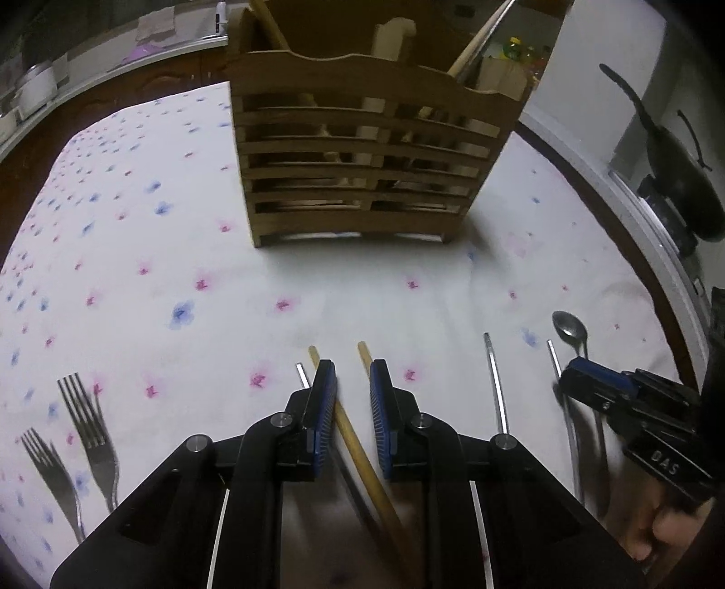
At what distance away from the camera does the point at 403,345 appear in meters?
0.145

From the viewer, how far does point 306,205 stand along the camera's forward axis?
0.499 feet

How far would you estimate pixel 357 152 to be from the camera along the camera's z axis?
0.125m

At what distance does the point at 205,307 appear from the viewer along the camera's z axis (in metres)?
0.138

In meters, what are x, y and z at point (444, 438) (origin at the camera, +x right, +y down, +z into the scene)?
(0.027, 0.040, 0.069)

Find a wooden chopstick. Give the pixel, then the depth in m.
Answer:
(358,449), 0.113 m

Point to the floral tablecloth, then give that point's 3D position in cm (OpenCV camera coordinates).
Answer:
[136, 271], at (-13.6, -1.7, 14.1)

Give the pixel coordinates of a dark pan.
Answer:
[679, 181]

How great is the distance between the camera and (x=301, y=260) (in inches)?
6.46

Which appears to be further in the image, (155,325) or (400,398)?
(155,325)

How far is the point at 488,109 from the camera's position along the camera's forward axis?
0.104 m

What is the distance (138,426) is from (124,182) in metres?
0.222

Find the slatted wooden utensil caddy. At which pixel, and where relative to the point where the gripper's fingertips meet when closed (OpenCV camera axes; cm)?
[363, 176], offset (0.8, -9.8, 0.7)

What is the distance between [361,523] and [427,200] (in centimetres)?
17.7

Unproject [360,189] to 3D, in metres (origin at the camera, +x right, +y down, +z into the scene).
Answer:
(0.006, -0.059, 0.145)

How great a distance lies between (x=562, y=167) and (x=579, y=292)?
341 millimetres

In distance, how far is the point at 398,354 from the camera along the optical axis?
142 mm

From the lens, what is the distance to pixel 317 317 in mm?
146

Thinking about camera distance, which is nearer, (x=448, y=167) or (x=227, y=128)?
(x=448, y=167)

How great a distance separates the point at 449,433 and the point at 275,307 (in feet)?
0.348

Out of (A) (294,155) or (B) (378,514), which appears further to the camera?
(A) (294,155)
